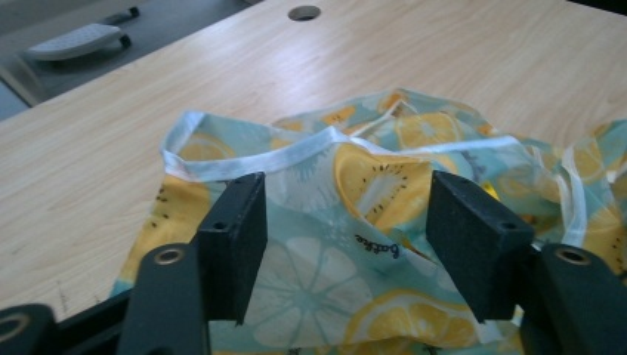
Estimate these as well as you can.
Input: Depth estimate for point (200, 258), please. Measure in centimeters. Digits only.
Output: 6.8
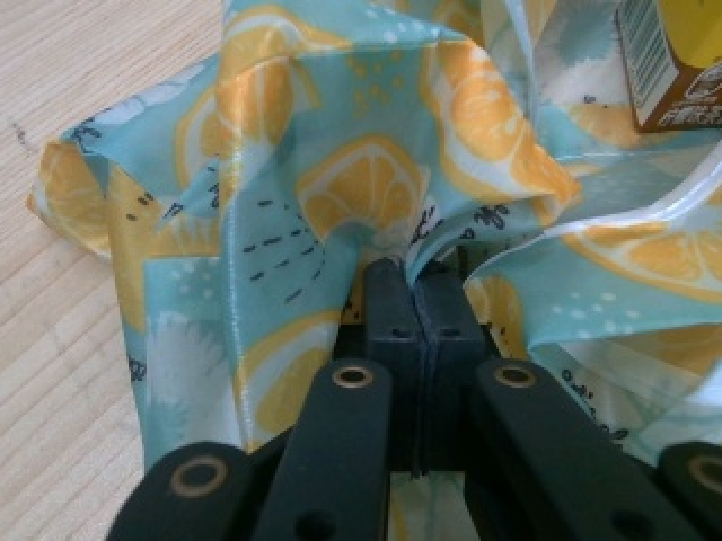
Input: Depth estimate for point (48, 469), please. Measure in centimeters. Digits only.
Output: 12.0
